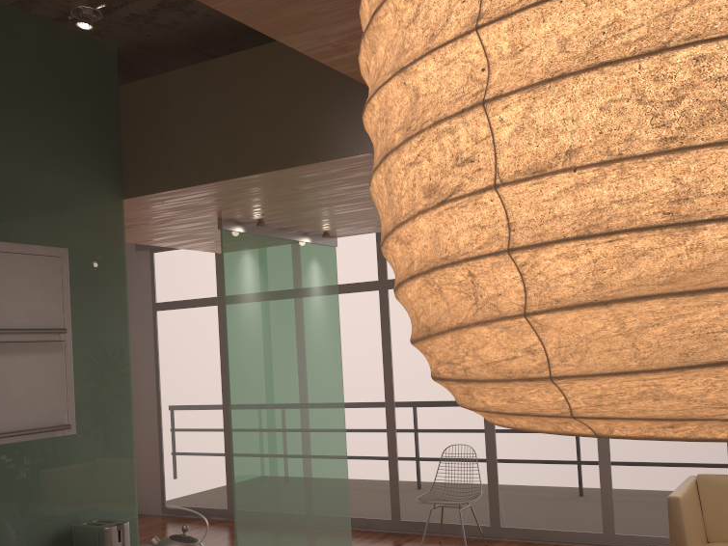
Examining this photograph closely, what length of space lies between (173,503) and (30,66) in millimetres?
6889

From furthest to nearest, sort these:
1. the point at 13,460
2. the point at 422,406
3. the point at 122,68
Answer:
1. the point at 422,406
2. the point at 122,68
3. the point at 13,460

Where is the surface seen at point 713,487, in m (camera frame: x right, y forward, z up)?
(2.36, 5.80, -1.45)

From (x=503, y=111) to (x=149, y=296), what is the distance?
9984 millimetres

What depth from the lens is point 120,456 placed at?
4.03m

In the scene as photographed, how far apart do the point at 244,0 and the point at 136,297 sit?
8100 mm

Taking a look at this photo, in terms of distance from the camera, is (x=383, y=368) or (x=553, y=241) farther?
(x=383, y=368)

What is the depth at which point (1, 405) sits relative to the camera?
3030 mm

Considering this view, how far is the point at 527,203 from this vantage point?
1.08 feet

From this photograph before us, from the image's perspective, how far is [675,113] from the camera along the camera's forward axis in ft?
0.96

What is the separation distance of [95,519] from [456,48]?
12.6ft

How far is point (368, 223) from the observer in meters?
5.52

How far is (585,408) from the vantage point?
1.13 feet

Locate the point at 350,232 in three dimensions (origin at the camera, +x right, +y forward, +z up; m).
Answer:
(-0.09, 5.91, 0.27)

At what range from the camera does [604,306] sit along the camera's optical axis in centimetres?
31

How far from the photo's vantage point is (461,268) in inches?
14.3

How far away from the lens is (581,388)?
339 millimetres

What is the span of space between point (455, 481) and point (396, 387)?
1.07 m

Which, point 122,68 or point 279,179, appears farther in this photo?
point 122,68

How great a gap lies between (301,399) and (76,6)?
3.24m

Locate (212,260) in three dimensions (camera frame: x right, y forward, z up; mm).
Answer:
(-1703, 9528, 135)

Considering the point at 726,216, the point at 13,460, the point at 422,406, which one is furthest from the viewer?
the point at 422,406

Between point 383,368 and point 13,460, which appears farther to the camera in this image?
point 383,368
